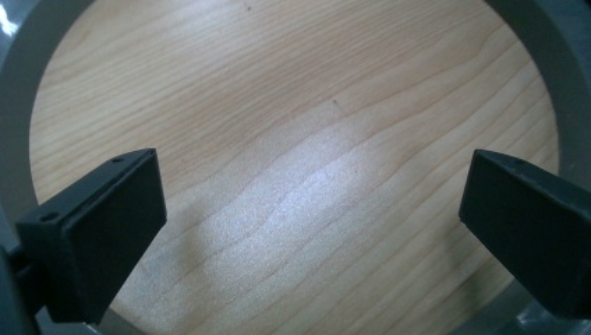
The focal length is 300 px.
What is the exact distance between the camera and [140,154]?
0.079 metres

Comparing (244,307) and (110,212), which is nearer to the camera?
(110,212)

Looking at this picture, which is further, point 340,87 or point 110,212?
point 340,87

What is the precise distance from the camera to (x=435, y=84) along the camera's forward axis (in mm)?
137

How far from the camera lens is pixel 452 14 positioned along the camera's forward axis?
156 mm

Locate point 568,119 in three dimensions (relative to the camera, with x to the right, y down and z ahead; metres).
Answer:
(0.115, -0.020, 0.126)

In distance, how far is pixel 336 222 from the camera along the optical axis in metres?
0.111

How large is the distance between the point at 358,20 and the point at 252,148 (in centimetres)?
8.9

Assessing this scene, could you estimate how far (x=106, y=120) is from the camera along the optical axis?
0.126 metres

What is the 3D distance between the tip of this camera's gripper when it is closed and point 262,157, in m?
0.022

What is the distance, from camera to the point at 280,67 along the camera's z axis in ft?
0.456

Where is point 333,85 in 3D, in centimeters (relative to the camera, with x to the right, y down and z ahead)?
(1.7, -3.7, 13.5)

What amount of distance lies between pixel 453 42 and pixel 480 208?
100 millimetres

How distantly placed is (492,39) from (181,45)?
152 mm

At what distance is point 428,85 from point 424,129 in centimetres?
2.4

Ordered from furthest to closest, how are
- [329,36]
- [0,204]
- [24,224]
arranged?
[329,36], [0,204], [24,224]

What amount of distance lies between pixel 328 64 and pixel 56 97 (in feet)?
0.395

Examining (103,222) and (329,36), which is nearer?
(103,222)

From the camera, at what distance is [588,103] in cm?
12.1

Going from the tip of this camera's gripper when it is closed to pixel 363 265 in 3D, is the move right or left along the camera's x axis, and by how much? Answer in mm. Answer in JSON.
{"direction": "right", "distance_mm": 19}

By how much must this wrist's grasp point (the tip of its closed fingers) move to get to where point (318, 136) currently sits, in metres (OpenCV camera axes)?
(0.005, -0.008, 0.017)

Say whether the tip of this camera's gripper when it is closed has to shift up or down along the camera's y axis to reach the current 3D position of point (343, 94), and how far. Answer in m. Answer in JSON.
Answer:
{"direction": "up", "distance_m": 0.028}

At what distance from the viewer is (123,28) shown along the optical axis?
147 millimetres

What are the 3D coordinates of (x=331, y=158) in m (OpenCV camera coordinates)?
(0.014, -0.004, 0.121)

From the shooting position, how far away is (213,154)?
0.395 ft

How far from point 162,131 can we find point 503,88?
0.152 meters

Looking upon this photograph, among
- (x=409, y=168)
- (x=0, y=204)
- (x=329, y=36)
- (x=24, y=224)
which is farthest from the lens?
(x=329, y=36)
